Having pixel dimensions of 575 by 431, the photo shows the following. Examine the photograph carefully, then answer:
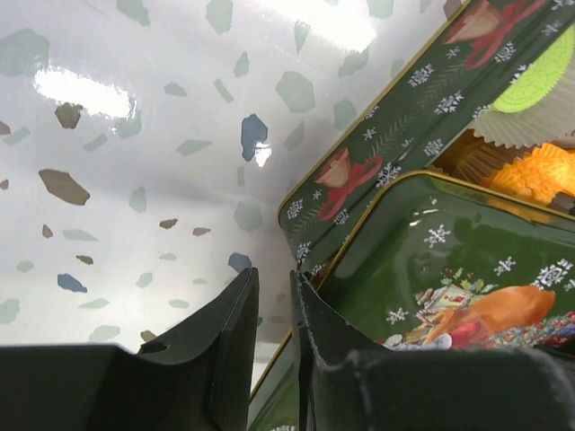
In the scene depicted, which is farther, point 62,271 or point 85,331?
point 85,331

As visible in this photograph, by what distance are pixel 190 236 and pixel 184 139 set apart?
5.2cm

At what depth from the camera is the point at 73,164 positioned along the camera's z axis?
147mm

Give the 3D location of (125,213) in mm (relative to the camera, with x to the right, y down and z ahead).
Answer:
(-79, -2, 165)

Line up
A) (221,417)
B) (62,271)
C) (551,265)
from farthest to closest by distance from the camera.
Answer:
(62,271) > (551,265) > (221,417)

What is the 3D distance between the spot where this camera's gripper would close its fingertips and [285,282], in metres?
0.068

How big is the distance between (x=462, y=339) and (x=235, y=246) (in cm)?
12.2

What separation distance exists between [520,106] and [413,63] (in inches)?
2.13

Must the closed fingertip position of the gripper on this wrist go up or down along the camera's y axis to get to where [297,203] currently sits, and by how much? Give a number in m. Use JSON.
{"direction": "up", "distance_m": 0.032}

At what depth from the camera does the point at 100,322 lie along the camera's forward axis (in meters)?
0.196

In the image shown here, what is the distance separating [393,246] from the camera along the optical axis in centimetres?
12.0

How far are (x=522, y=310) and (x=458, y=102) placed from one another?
0.339ft

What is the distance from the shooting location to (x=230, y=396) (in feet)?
0.236

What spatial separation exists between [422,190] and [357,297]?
0.045m

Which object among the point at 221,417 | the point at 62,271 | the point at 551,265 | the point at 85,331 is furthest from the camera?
the point at 85,331

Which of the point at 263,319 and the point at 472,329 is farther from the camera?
the point at 263,319

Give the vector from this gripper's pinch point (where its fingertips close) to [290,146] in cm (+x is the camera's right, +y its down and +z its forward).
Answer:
(0.7, -5.9, 1.9)

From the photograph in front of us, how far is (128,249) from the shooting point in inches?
6.90

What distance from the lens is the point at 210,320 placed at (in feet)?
0.295

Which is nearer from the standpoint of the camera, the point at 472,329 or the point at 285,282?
the point at 472,329

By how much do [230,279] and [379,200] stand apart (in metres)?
0.109

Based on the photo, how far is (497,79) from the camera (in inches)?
5.00

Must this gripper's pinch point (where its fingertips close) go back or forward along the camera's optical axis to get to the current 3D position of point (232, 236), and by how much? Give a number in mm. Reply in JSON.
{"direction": "forward", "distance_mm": 38}

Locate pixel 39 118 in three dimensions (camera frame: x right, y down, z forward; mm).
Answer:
(-99, -39, 135)

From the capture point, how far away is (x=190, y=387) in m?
0.047

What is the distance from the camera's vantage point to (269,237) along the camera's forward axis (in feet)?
0.632

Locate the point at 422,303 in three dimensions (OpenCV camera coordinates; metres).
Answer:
(0.051, 0.034, 0.139)
